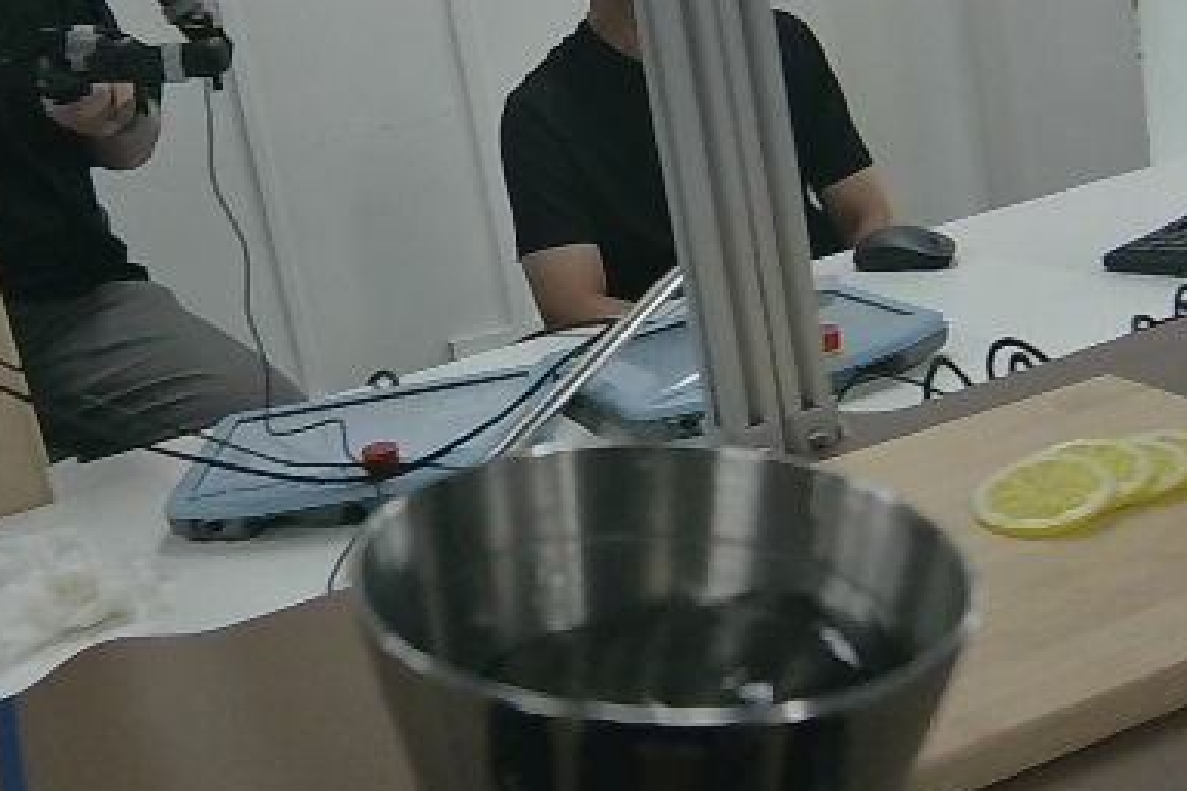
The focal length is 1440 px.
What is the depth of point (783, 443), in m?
0.741
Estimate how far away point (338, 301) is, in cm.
266.4
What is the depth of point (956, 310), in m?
1.311
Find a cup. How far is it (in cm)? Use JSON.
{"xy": [663, 665], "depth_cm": 14.4}
